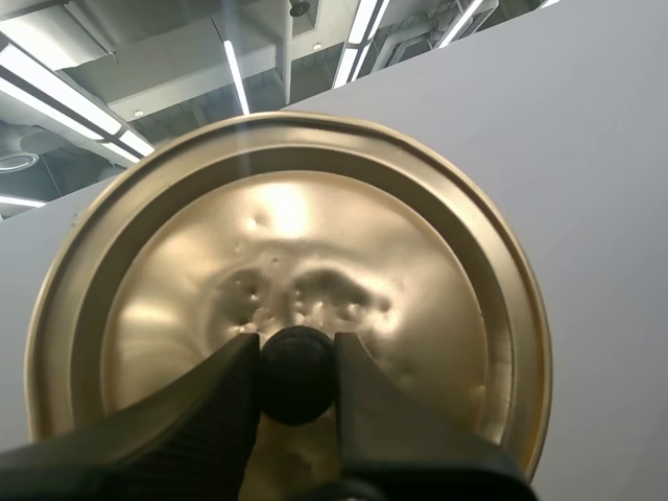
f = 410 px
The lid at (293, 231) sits 0.144 metres from the camera.
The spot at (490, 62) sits 0.229 metres from the camera.
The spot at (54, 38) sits 0.459 metres from the camera.
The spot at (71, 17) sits 0.443 metres from the camera.
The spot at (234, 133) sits 0.139 metres from the camera.
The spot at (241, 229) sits 0.143 metres from the camera.
